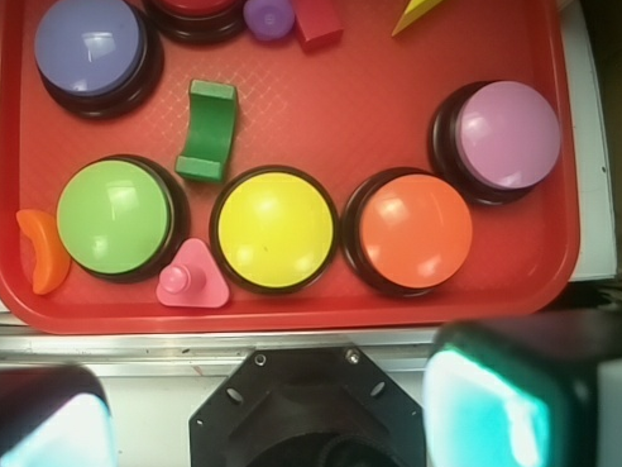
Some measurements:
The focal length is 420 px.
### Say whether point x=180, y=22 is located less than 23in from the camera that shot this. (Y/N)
Y

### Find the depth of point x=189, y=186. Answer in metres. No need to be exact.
From the viewpoint of this photo, point x=189, y=186 is 0.28m away.

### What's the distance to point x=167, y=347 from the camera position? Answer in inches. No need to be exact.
Seen from the camera, point x=167, y=347 lies at a depth of 11in.

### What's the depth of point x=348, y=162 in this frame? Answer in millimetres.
The distance from the camera to point x=348, y=162 is 298mm.

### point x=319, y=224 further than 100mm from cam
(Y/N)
Y

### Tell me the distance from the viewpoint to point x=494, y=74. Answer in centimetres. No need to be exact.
The camera is separated from point x=494, y=74 by 31cm.

